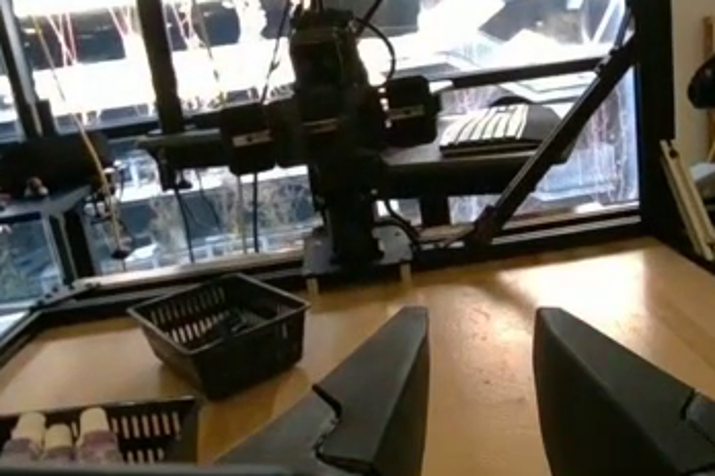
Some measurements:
The gripper's remaining advance to be level with the black basket at (227, 343) is 36 cm.
The alignment correction needed for the black basket at (227, 343) in the end effector's frame is 16 cm left and 21 cm down.
